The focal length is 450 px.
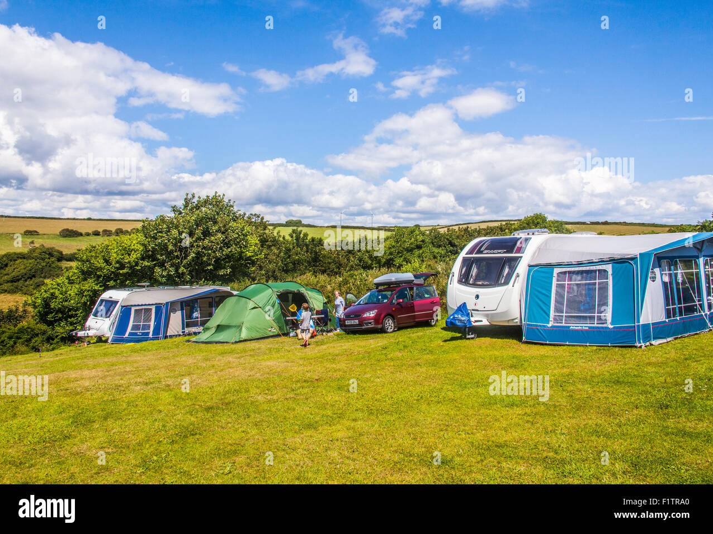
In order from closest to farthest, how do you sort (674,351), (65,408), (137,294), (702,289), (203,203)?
(65,408) < (674,351) < (702,289) < (137,294) < (203,203)

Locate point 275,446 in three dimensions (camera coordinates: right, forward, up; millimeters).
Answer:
(-1136, 6353, -2529)

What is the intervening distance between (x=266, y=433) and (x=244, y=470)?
1231 millimetres

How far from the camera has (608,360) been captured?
9984 millimetres

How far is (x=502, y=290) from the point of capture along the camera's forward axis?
13.0 m

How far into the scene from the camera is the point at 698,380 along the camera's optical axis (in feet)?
26.2

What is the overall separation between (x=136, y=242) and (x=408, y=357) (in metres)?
28.7

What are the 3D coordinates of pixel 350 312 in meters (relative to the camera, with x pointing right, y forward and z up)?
(-0.21, 16.97, -1.72)

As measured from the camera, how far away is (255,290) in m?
17.8

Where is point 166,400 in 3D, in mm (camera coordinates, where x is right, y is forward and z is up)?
(-3709, 8799, -2611)

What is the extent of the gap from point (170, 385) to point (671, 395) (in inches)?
382

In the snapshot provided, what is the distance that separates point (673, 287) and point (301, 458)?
36.0ft

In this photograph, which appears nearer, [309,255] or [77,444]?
[77,444]

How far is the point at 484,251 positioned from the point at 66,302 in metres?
27.6

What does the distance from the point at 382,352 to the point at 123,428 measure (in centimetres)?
728

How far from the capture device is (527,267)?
42.3ft

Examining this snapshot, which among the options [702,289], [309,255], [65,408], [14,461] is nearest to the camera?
[14,461]

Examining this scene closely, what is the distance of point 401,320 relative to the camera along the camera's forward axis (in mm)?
17213

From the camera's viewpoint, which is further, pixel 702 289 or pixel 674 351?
pixel 702 289

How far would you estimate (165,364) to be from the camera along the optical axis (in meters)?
12.8

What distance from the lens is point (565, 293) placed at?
12.1 metres

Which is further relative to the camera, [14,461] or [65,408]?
[65,408]

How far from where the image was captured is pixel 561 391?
8.14m
